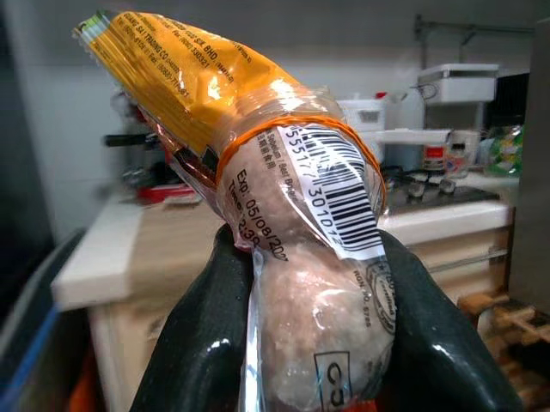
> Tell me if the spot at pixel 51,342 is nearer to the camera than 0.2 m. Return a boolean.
false
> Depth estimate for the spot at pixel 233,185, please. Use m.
0.071
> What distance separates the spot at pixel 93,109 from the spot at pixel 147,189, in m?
0.266
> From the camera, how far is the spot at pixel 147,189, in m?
0.777
